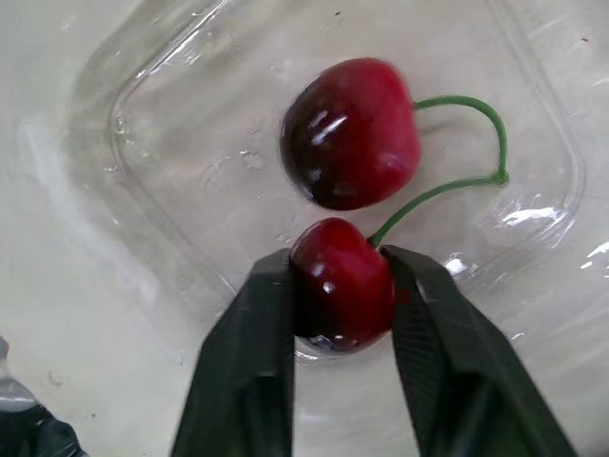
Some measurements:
Side to side, the width of the red cherry near [349, 138] is about 1.3 inches.
In this photo, of the green stem near [500, 176] and the red cherry near [349, 138], the more distant one is the green stem.
